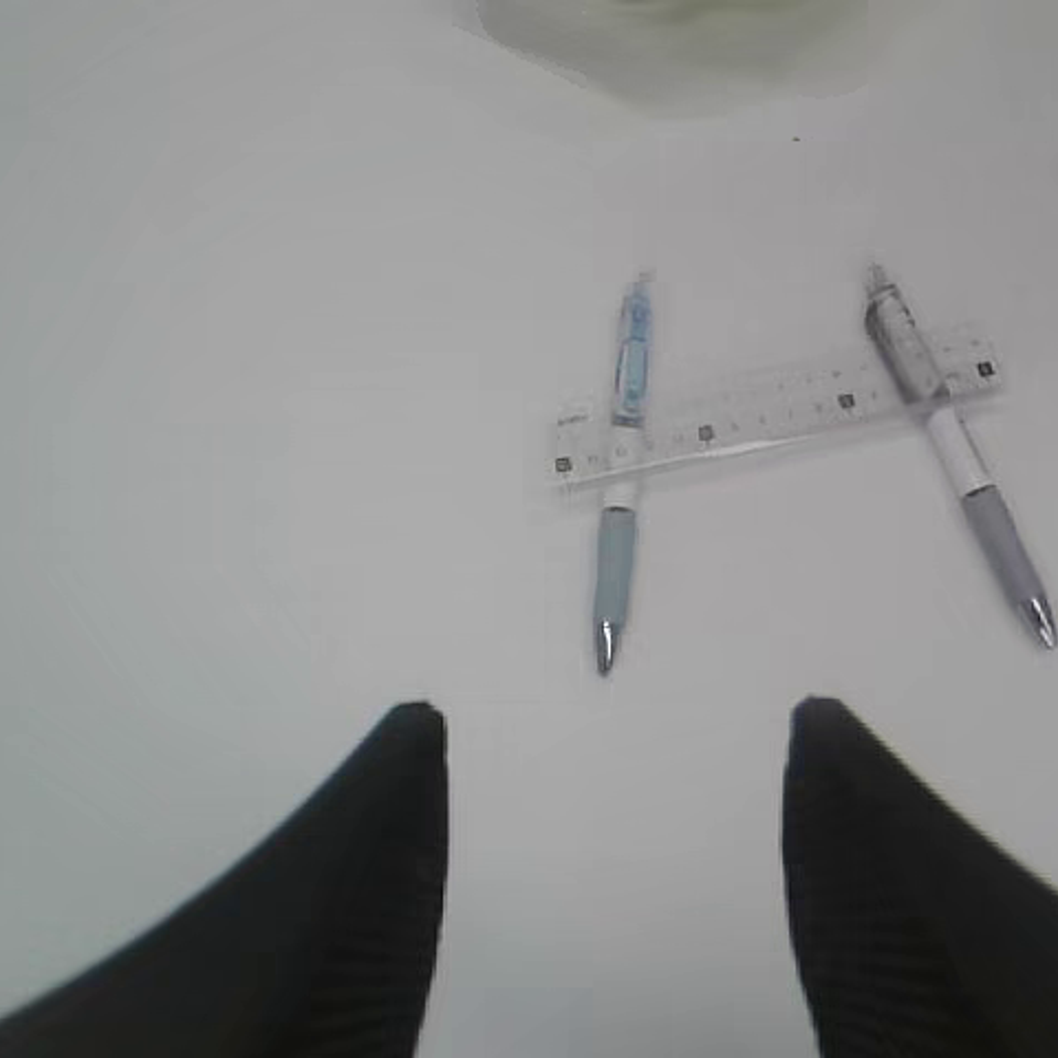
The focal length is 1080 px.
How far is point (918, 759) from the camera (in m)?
0.34
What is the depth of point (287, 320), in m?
0.41
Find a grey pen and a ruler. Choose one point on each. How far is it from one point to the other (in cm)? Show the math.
Grey pen: at (893, 331), depth: about 38.6 cm
Ruler: at (781, 406), depth: about 37.4 cm
Difference across the image: about 5.0 cm
Depth difference = 38.6 - 37.4 = 1.2 cm
Straight-line distance = sqrt(difference across the image^2 + depth difference^2) = sqrt(5.0^2 + 1.2^2) = 5.1 cm
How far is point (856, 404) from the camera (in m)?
0.37
